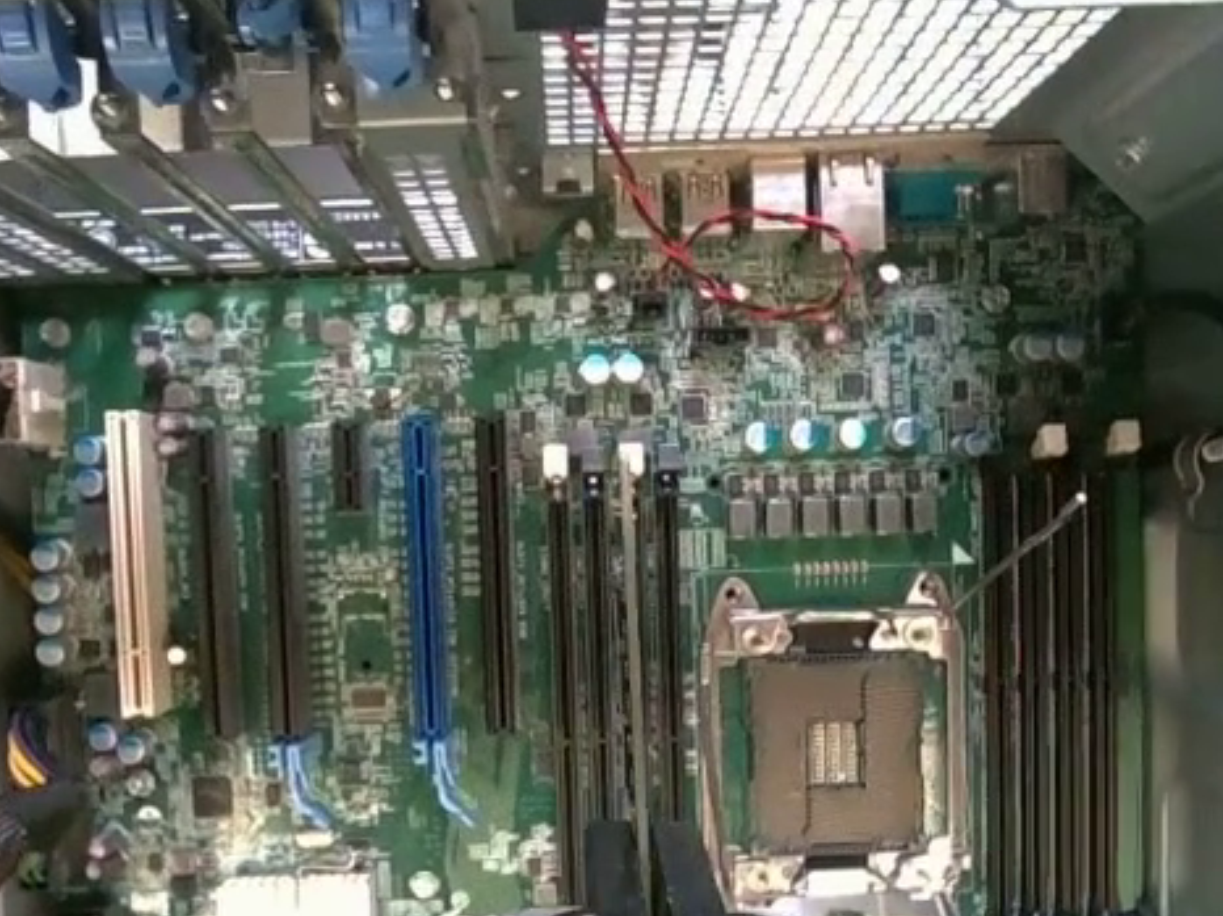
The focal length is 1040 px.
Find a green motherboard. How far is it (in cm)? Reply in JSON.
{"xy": [505, 489], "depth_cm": 29.2}
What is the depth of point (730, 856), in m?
0.30
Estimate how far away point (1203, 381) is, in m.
0.27
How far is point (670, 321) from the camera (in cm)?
29.6
